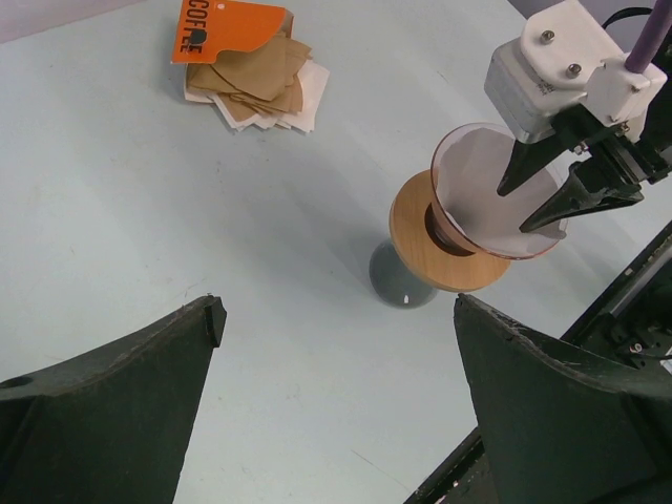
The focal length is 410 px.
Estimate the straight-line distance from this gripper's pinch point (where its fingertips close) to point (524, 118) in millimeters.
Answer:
121

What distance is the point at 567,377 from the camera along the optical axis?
0.076 m

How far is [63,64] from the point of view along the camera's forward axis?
50.8 cm

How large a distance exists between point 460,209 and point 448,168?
5.1 centimetres

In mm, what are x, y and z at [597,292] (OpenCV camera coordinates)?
(354, 51, 557)

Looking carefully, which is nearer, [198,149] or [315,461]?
[315,461]

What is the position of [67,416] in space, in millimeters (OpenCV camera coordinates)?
(-45, 27, 68)

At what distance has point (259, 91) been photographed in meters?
0.520

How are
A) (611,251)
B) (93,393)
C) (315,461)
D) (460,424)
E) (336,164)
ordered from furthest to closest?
(611,251) → (336,164) → (460,424) → (315,461) → (93,393)

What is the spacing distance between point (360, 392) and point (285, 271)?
6.22 inches

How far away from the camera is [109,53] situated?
527mm

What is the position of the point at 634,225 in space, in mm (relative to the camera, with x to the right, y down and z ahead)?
(445, -45, 612)

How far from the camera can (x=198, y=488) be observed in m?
0.382

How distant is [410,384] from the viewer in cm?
45.8

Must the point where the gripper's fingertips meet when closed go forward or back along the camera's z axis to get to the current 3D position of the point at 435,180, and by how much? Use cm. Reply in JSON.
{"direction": "forward", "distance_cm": 14.5}

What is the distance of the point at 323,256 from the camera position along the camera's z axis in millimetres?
490

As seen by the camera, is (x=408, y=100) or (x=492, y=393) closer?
(x=492, y=393)

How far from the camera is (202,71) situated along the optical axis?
1.689ft

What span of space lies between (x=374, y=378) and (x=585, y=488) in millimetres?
389

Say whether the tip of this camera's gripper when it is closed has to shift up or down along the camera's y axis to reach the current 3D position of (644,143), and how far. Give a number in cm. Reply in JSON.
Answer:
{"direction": "up", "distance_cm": 7.4}

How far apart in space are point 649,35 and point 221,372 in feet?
1.353

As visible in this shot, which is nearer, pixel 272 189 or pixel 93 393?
pixel 93 393

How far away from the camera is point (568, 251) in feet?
1.869

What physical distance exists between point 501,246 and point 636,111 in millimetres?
161

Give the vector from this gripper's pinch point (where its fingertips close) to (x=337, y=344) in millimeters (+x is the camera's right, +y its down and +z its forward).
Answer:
(0, 82, 307)

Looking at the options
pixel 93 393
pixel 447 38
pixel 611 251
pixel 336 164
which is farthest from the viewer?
pixel 447 38

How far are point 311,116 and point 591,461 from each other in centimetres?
53.3
